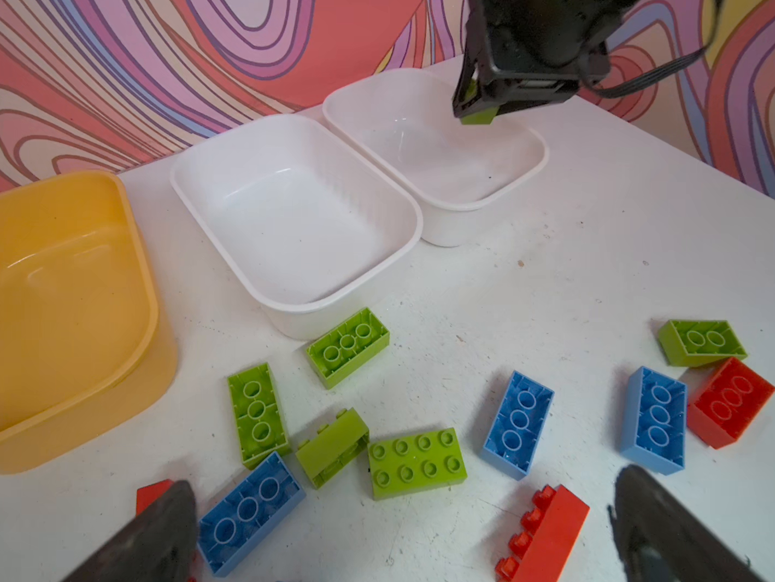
> Is the blue brick at pixel (263,499) skinnier than 6.2 centimetres?
[a] No [b] Yes
b
> On the screen, to get to the blue lego at pixel (511,442), which vertical direction does the yellow tub at pixel (30,342) need to take?
[a] down [b] up
a
> Which way in the image, up or down, should the robot move the red lego at pixel (737,392) to put it at the blue brick at pixel (263,499)?
[a] down [b] up
a
> Horizontally speaking, does the blue lego at pixel (511,442) need to move left or right to be in the middle of the image?
[a] left [b] right
a
> From the camera's view, to reach the blue brick at pixel (263,499), which way must the red lego at pixel (737,392) travel horizontally?
[a] right [b] left
b
